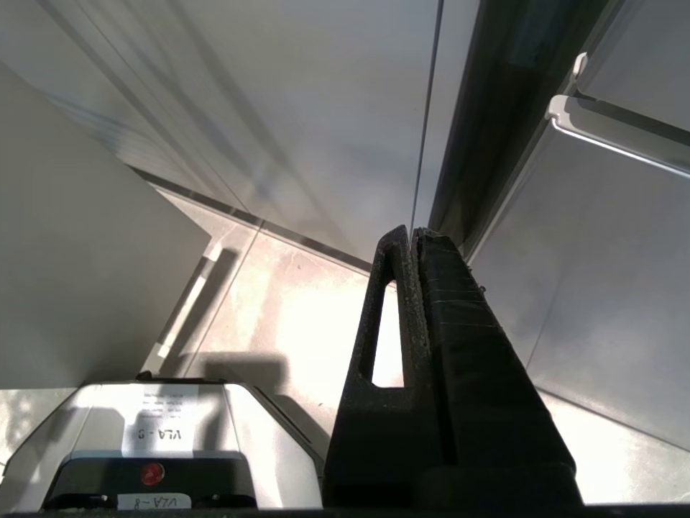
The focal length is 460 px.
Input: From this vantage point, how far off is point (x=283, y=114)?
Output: The camera is 42.3 centimetres from point (x=283, y=114).
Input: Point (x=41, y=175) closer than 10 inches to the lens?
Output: Nope
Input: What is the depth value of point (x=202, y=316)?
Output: The depth is 93.7 centimetres.
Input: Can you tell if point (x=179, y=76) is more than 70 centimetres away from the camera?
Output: Nope
